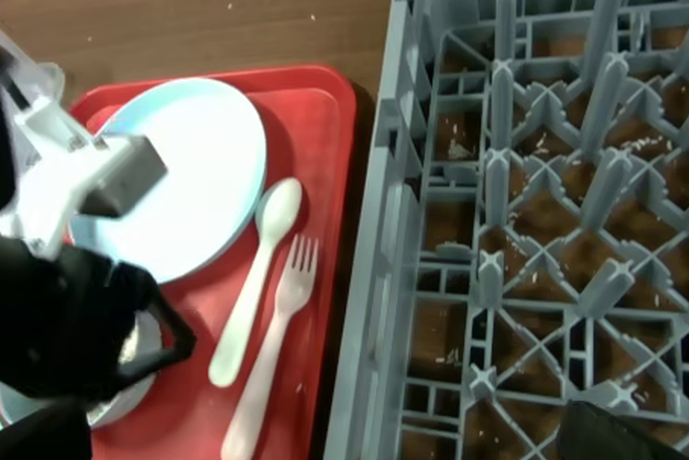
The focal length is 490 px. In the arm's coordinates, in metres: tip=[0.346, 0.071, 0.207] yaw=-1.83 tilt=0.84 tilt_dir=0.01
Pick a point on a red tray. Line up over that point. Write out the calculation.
Red tray: at (163, 442)
Going straight down, the gripper lands at: (428, 432)
Gap right in the image ≈ -0.179 m
Gap up in the image ≈ -0.007 m
Image right, in the arm's axes = (cos(yaw), sin(yaw)) = (cos(-1.83), sin(-1.83)) = (-0.256, -0.967)
Image up, in the arm's axes = (-sin(yaw), cos(yaw)) = (0.967, -0.256)
Move = gap right × image right + gap up × image up = -0.179 × (-0.256, -0.967) + (-0.007) × (0.967, -0.256) = (0.039, 0.175) m
New position = tip + move = (0.346, 0.071) + (0.039, 0.175) = (0.385, 0.246) m
Distance to move = √(0.039² + 0.175²) = 0.179 m
Lined up before the move (within 0.02 m)? 0.179 ≥ 0.02, so no
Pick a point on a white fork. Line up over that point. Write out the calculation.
White fork: at (293, 290)
Going straight down, the gripper lands at: (428, 432)
Gap right in the image ≈ -0.085 m
Gap up in the image ≈ 0.090 m
Image right, in the arm's axes = (cos(yaw), sin(yaw)) = (cos(-1.83), sin(-1.83)) = (-0.256, -0.967)
Image up, in the arm's axes = (-sin(yaw), cos(yaw)) = (0.967, -0.256)
Move = gap right × image right + gap up × image up = -0.085 × (-0.256, -0.967) + 0.090 × (0.967, -0.256) = (0.109, 0.059) m
New position = tip + move = (0.346, 0.071) + (0.109, 0.059) = (0.455, 0.130) m
Distance to move = √(0.109² + 0.059²) = 0.124 m
Lined up before the move (within 0.02 m)? 0.124 ≥ 0.02, so no
